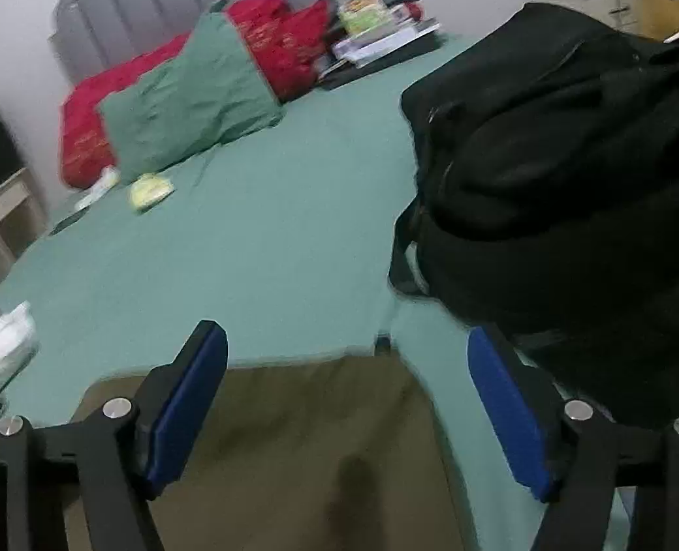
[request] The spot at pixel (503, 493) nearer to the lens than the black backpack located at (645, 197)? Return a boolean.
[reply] false
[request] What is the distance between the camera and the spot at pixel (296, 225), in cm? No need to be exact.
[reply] About 49 cm from the camera.
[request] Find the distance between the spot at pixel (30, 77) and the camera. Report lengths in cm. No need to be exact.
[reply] Around 137 cm.
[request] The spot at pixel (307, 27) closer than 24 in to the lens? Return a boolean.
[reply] false
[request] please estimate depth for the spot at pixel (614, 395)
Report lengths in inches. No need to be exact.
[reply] That's 6 in.
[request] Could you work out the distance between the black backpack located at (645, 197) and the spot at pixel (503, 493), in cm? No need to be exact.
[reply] About 17 cm.
